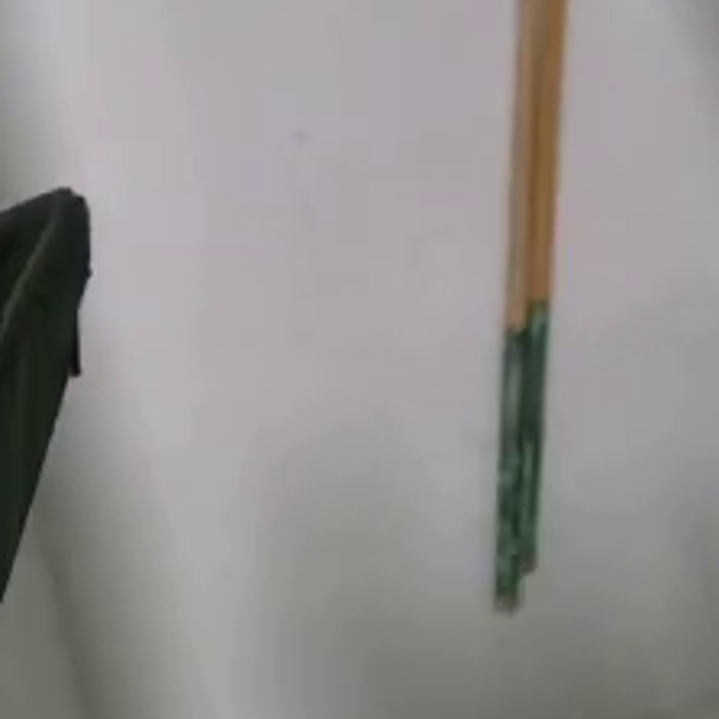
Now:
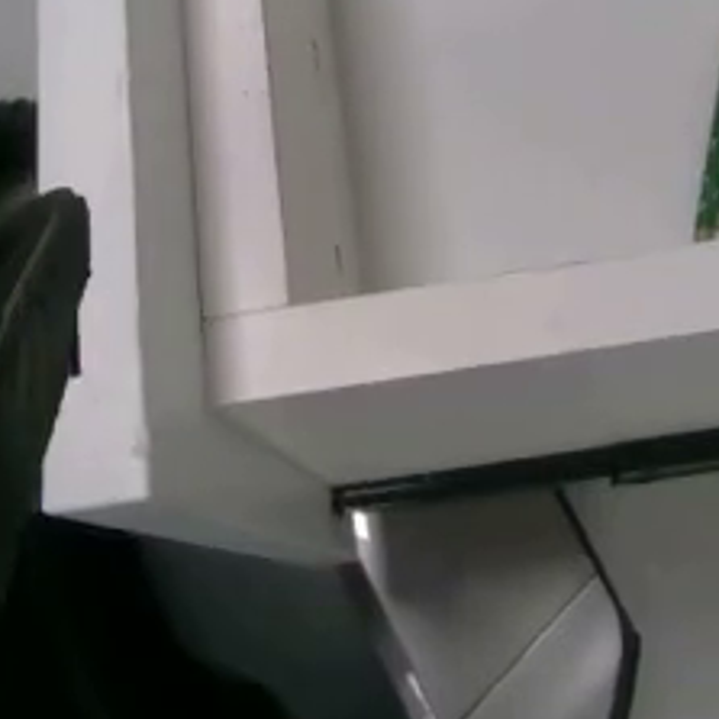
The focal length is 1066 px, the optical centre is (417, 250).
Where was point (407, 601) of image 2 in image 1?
out of view
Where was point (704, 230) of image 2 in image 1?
[505, 597]
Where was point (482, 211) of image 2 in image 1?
[223, 601]
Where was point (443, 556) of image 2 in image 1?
out of view
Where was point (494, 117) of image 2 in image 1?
[225, 465]
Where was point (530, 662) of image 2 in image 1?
out of view
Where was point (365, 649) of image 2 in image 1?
out of view
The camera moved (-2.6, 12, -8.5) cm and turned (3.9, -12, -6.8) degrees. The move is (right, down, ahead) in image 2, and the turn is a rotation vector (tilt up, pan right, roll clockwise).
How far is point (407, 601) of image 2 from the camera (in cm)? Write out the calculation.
Same point in image 1: out of view, so can't triangulate
Estimated depth ≈ 46.3 cm
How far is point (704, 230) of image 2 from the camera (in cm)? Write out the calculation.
Same point in image 1: (505, 597)
Lens distortion: small
With the camera's turn undone = (505, 597) rotated by (-3.9, 12, 6.8) degrees = (692, 716)
Shift in y = 716 - 230 = 486 px
Pixels from centre = 716 - 250 = 466 px
Depth = (focal length · move down - pixels from centre · move ahead) / shift = (1066 · 12 - 466 · (-8.5)) / 486 = (12792 - (-3961)) / 486 = 16753 / 486 = 34.5 cm
